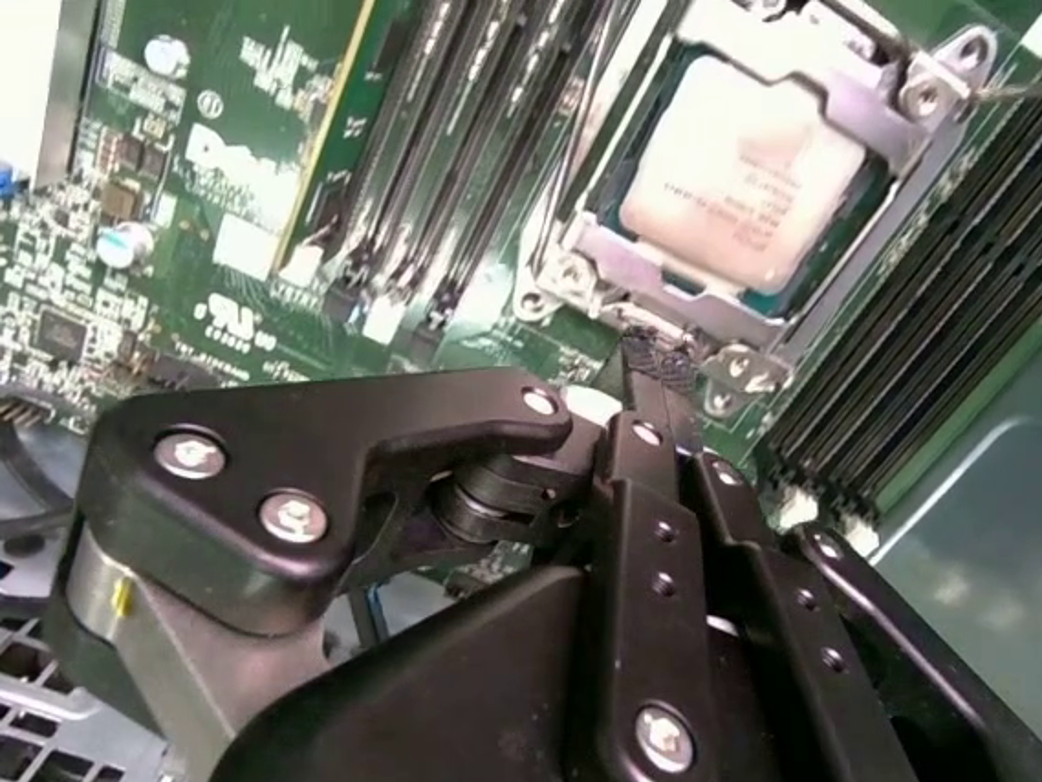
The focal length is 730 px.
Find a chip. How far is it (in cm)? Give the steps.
Pixel: (738, 187)
Edge pixels: (691, 271), (793, 81)
Size in pixels = √((793 − 691)² + (271 − 81)²) = 216 px
Actual size ≈ 4.4 cm
Distance from the camera = focal length × actual size / size in pixels = 730 × 4.4 / 216 = 14.9 cm
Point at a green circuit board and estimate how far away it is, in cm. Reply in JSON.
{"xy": [217, 154], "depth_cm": 16.3}
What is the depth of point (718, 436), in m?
0.198
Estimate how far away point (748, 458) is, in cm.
20.1
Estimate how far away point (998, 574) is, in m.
0.169
